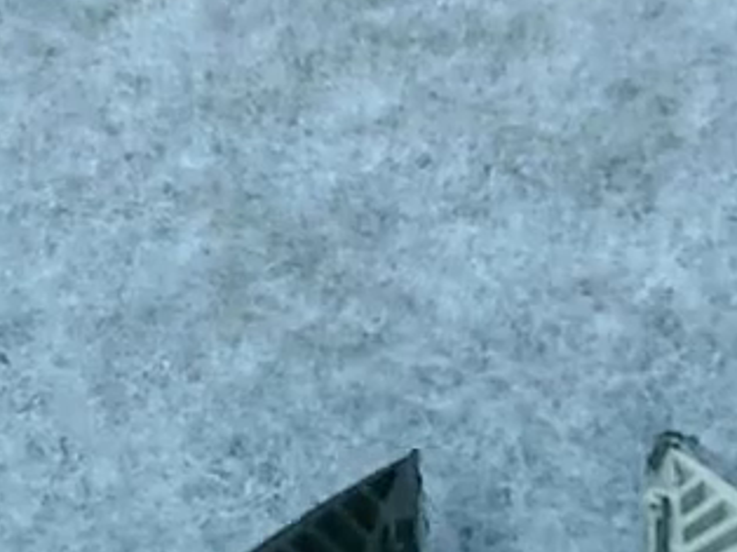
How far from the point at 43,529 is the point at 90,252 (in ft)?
0.13

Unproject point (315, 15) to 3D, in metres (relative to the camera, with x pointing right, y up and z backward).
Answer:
(-0.007, 0.033, -0.139)

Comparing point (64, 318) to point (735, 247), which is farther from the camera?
point (64, 318)

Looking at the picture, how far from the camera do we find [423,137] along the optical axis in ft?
0.45

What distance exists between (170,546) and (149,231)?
0.04 metres

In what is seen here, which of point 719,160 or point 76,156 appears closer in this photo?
point 719,160

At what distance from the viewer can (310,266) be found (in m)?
0.14

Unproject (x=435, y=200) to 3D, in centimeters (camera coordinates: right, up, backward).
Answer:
(0.9, 1.0, -13.6)

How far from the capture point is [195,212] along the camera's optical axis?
0.14 metres

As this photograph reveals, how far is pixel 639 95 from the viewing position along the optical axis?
0.13m

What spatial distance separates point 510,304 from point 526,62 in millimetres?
30

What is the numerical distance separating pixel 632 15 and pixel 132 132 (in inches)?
2.63

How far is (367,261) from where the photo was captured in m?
0.14

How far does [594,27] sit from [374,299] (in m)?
0.04

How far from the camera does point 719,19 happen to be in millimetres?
127

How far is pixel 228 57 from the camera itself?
0.14 meters

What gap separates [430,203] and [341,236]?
13 millimetres

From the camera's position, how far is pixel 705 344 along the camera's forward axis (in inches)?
5.03

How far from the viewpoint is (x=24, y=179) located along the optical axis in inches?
5.90

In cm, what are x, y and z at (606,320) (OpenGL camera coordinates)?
(3.0, -0.6, -13.1)
